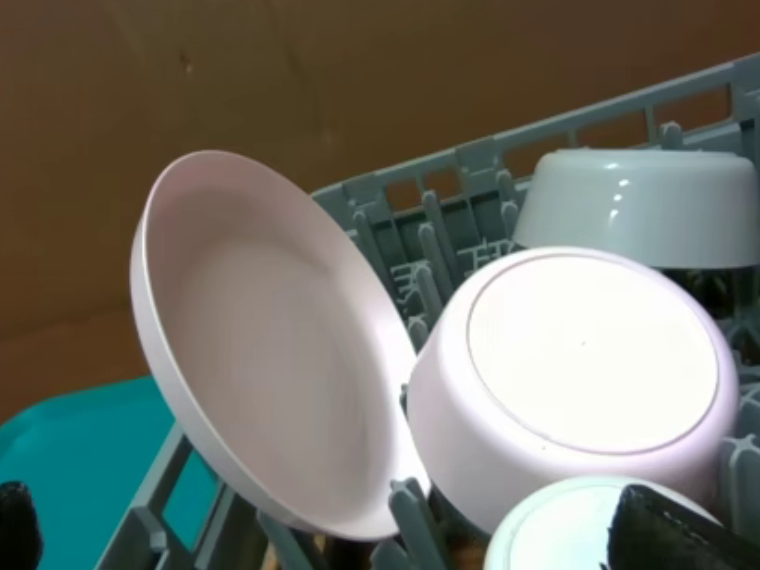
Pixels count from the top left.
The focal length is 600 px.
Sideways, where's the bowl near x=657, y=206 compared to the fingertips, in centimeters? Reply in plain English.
The left/right gap between the gripper fingers and the bowl near x=657, y=206 measures 14.1 cm to the right.

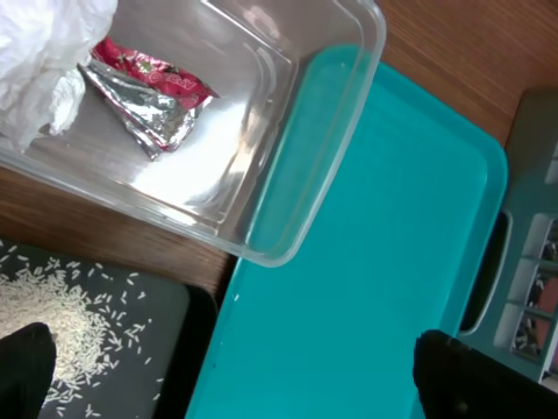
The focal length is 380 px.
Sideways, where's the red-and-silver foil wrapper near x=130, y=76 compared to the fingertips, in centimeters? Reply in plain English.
The left/right gap between the gripper fingers and the red-and-silver foil wrapper near x=130, y=76 measures 7.1 cm to the left.

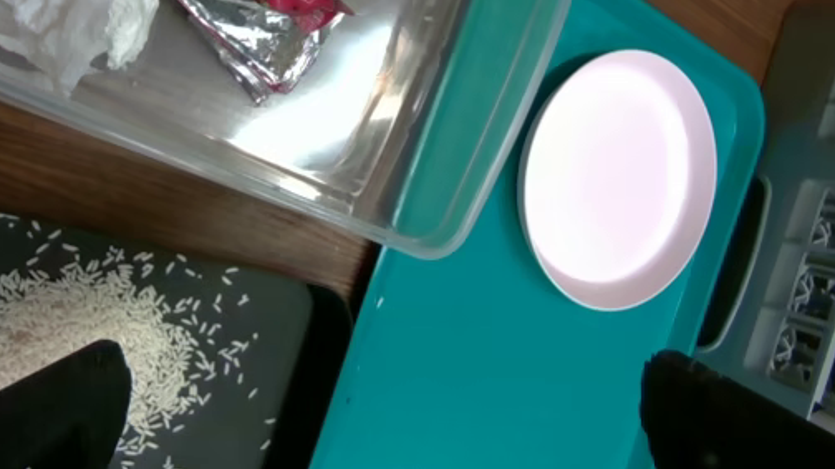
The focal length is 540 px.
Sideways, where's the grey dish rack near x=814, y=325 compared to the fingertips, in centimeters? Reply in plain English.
The left/right gap between the gripper fingers and the grey dish rack near x=814, y=325 measures 30.9 cm to the right.

